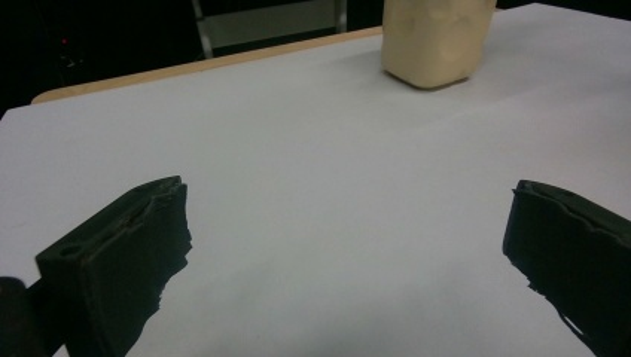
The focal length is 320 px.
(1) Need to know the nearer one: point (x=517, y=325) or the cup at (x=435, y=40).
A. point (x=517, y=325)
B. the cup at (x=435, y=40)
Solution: A
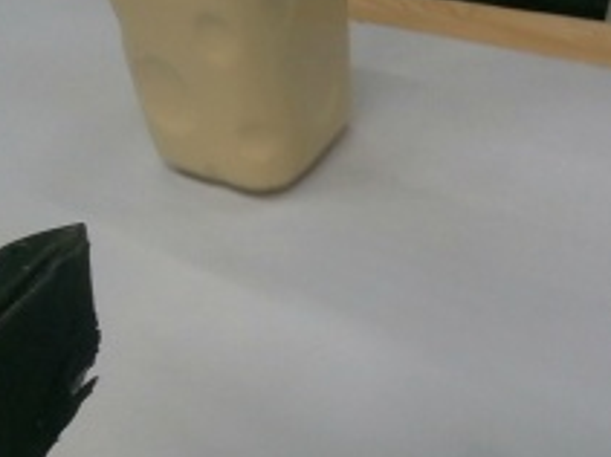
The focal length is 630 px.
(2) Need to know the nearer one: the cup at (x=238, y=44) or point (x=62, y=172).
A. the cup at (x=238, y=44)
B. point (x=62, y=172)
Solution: A
